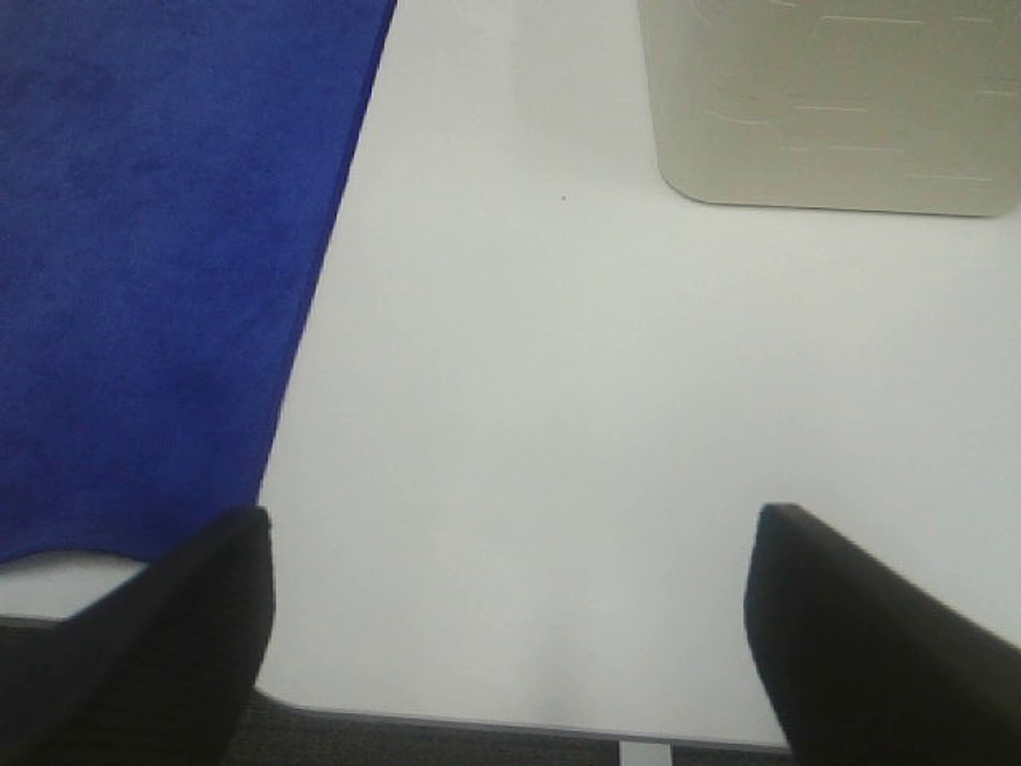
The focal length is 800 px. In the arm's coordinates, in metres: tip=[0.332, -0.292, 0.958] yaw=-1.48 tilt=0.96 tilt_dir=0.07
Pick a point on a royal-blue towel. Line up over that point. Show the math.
Royal-blue towel: at (179, 134)
Going straight down, the gripper lands at: (486, 761)
Error right in the picture: about -0.174 m
Error up in the picture: about 0.317 m
Picture right, in the arm's axes = (cos(yaw), sin(yaw)) = (cos(-1.48), sin(-1.48)) = (0.091, -0.996)
Picture up, in the arm's axes = (-sin(yaw), cos(yaw)) = (0.996, 0.091)
Move = error right * picture right + error up * picture up = -0.174 * (0.091, -0.996) + 0.317 * (0.996, 0.091) = (0.300, 0.202) m
Goal = tip + move = (0.332, -0.292) + (0.300, 0.202) = (0.632, -0.090) m
Distance to move = sqrt(0.300^2 + 0.202^2) = 0.362 m
Lined up already (within 0.02 m)? 0.362 >= 0.02, so no
